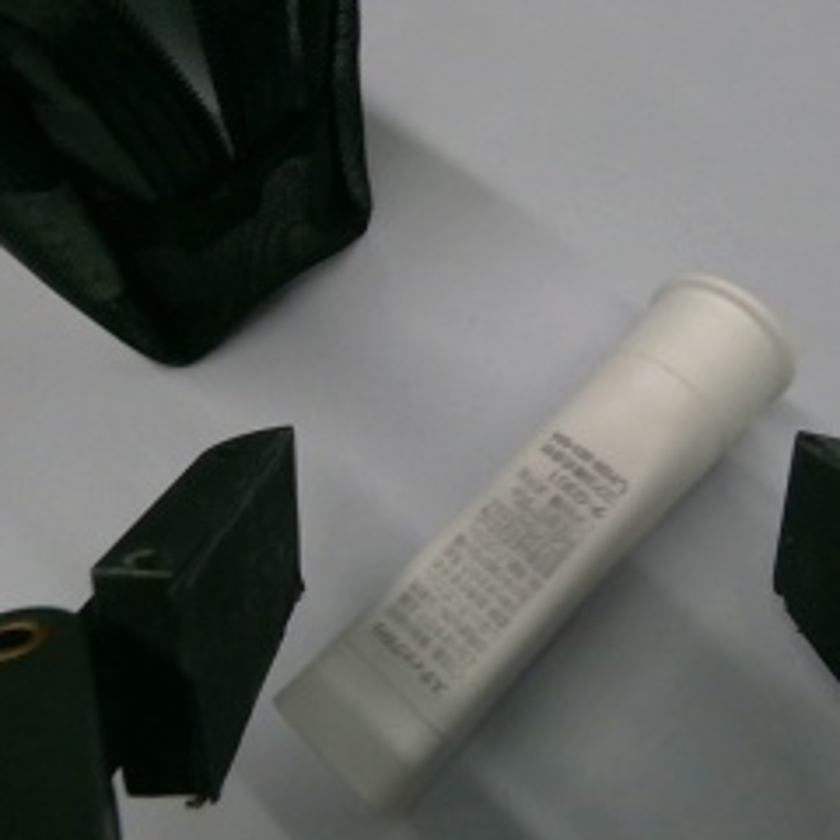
Question: Please work out how wide the white tube at 540,558 is. No need to be exact.
Answer: 2 centimetres

Question: how long is the white tube at 540,558
No need to be exact.
Answer: 9 centimetres

